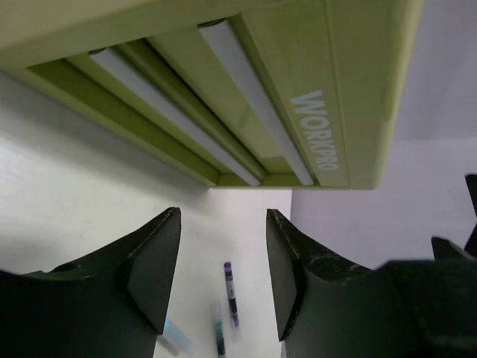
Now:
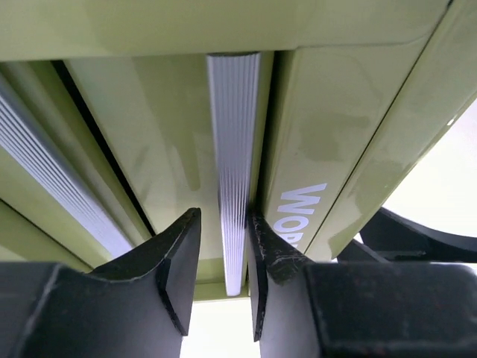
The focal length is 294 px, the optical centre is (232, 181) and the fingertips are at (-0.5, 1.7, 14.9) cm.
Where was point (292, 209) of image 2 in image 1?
[308, 111]
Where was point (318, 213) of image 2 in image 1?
[332, 114]
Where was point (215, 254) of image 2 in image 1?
[274, 153]
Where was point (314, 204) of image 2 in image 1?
[322, 107]
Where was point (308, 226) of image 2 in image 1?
[331, 125]
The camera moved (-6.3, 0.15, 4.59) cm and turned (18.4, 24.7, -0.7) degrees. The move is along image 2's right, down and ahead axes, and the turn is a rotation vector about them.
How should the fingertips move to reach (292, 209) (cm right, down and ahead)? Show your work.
Same point in image 1: (308, 111)
Lens distortion: small
With the camera's turn undone = (308, 111) rotated by (-18.4, -24.7, 0.7) degrees = (178, 209)
Parallax in x = 178 - 292 = -114 px
Pixels from centre = 178 - 232 = -54 px
Depth = (focal length * move right - pixels from centre * move ahead) / parallax = (294 * (-6.3) - (-54) * 4.59) / (-114) = (-1852.2 - (-247.86)) / (-114) = -1604.34 / (-114) = 14.1 cm
Right of the camera = (x - centre x) * depth / focal length = (292 - 232) * 14.1 / 294 = 2.9 cm
Down from the camera = (y - centre y) * depth / focal length = (209 - 181) * 14.1 / 294 = 1.3 cm
From the fingertips = (right, down, depth) - fingertips = (2.9, 1.3, 14.1) - (-0.5, 1.7, 14.9) = (3.4, -0.4, -0.8) cm
Would the fingertips close on that exact spot? maybe
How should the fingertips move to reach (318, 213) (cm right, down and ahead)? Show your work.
Same point in image 1: (332, 114)
Lens distortion: small
With the camera's turn undone = (332, 114) rotated by (-18.4, -24.7, 0.7) degrees = (200, 212)
Parallax in x = 200 - 318 = -118 px
Pixels from centre = 200 - 232 = -32 px
Depth = (focal length * move right - pixels from centre * move ahead) / parallax = (294 * (-6.3) - (-32) * 4.59) / (-118) = (-1852.2 - (-146.88)) / (-118) = -1705.32 / (-118) = 14.5 cm
Right of the camera = (x - centre x) * depth / focal length = (318 - 232) * 14.5 / 294 = 4.2 cm
Down from the camera = (y - centre y) * depth / focal length = (213 - 181) * 14.5 / 294 = 1.6 cm
From the fingertips = (right, down, depth) - fingertips = (4.2, 1.6, 14.5) - (-0.5, 1.7, 14.9) = (4.7, -0.1, -0.4) cm
Would the fingertips close on that exact spot? maybe
